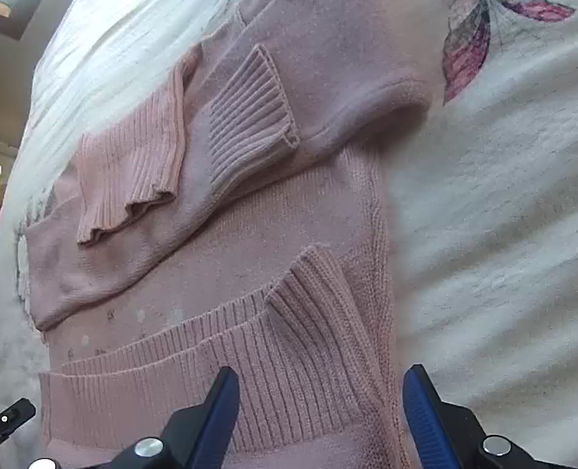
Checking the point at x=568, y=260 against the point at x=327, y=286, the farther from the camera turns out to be the point at x=327, y=286.
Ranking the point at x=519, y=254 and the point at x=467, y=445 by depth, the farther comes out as the point at x=519, y=254.
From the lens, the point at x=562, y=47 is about 13 centimeters away.
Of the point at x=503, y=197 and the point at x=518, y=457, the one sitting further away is the point at x=503, y=197.
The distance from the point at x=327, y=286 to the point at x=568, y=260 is 11 centimeters.
